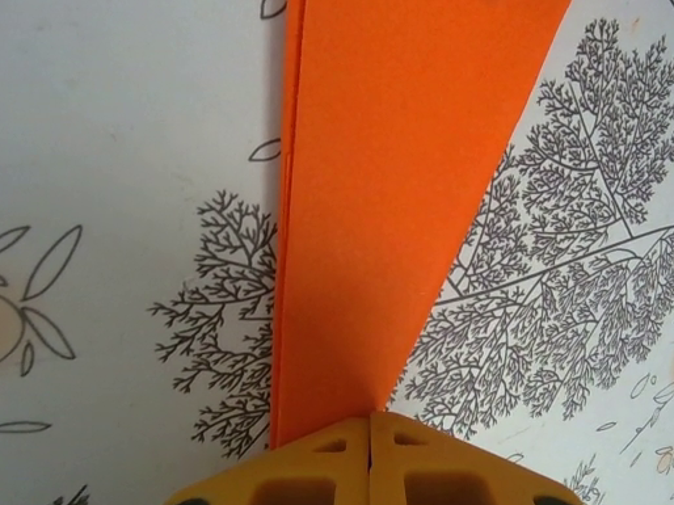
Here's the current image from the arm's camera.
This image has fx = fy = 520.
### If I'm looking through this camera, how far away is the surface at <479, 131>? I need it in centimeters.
8.6cm.

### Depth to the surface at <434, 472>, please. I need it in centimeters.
7.1cm.

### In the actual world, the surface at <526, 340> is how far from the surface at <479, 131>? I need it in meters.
0.049m.

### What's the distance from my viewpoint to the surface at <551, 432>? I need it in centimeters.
12.4cm.

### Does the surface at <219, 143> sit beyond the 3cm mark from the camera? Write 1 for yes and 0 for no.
1

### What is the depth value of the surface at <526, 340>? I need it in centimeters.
11.0cm.

